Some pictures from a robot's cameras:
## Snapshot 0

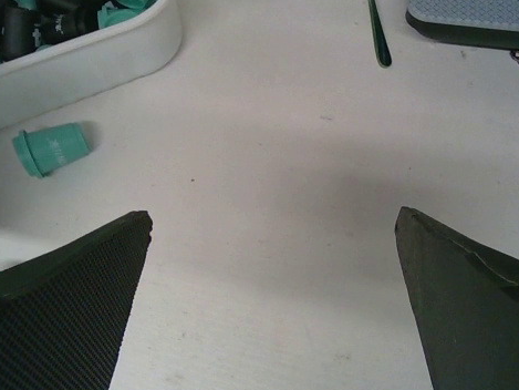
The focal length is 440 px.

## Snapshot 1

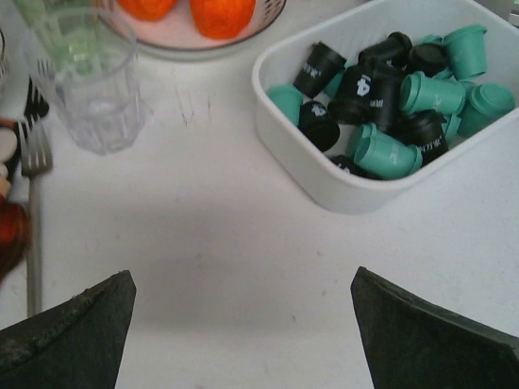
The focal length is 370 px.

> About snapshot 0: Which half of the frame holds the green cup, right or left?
Left.
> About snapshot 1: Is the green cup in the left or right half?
Right.
